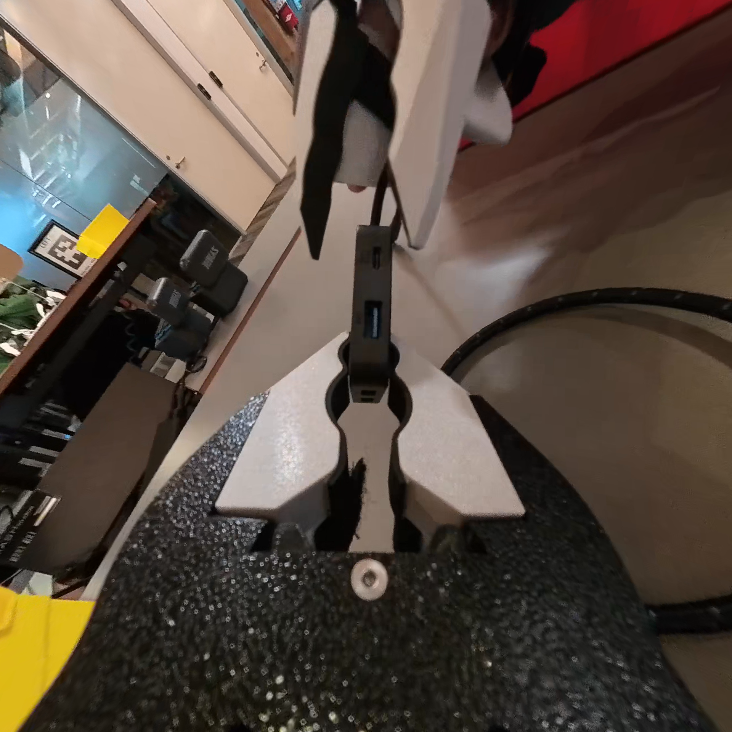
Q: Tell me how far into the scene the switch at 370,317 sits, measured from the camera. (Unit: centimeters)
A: 10.4 cm
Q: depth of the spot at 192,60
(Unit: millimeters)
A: 3322 mm
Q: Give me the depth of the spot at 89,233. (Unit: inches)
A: 56.0 in
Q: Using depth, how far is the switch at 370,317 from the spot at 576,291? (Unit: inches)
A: 4.6 in
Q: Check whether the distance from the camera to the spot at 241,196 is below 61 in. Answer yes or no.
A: no
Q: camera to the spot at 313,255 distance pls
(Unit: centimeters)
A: 15.3 cm
